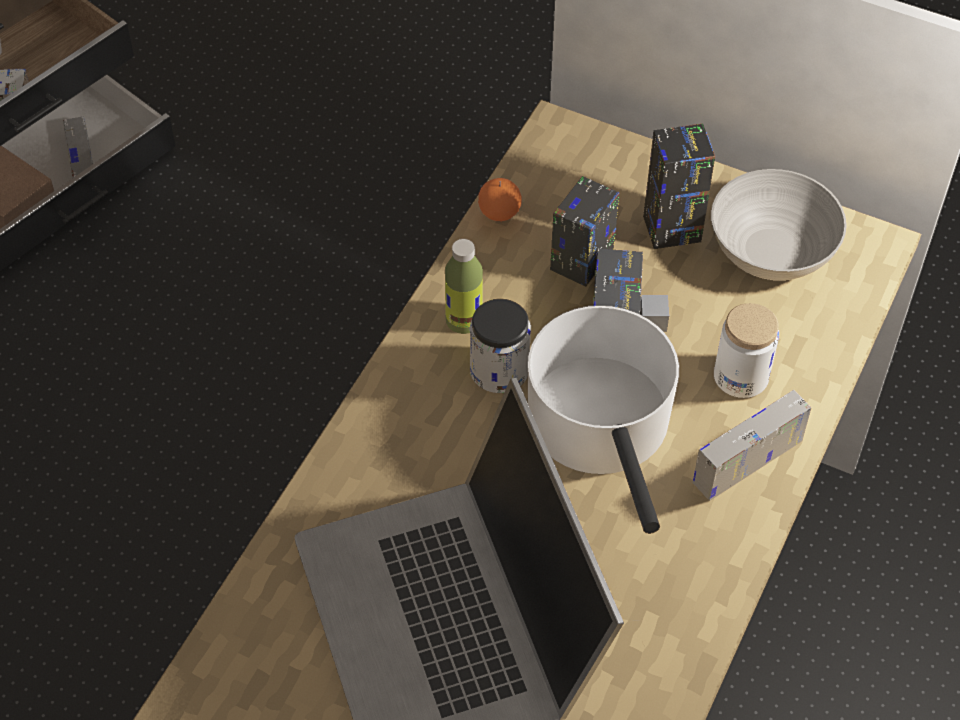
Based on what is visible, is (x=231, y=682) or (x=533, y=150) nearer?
(x=231, y=682)

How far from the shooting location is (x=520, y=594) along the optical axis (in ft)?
7.163

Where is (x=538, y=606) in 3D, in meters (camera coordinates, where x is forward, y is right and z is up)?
(2.138, 0.072, -0.304)

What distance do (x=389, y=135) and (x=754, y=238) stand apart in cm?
133.8

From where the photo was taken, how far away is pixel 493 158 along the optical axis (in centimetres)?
369.1

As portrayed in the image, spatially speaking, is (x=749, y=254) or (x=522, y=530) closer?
(x=522, y=530)

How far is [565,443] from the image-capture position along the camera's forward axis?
2.297 m

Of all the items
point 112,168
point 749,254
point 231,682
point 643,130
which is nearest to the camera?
point 231,682

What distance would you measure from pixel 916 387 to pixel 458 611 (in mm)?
1460

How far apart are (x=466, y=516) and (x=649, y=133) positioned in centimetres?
81.5

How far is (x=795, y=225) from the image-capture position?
8.470 ft

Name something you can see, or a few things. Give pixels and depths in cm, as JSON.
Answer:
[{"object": "box", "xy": [583, 229], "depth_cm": 242.9}, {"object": "bowl", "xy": [778, 223], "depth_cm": 258.8}]

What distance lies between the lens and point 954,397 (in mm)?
3329

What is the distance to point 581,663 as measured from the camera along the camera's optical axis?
2.045m

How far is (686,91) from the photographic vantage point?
2679 millimetres

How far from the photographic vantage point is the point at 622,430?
2.237 metres

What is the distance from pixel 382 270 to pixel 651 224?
3.459ft

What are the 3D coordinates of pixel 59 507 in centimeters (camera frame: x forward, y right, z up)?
(317.8, -77.0, -27.0)
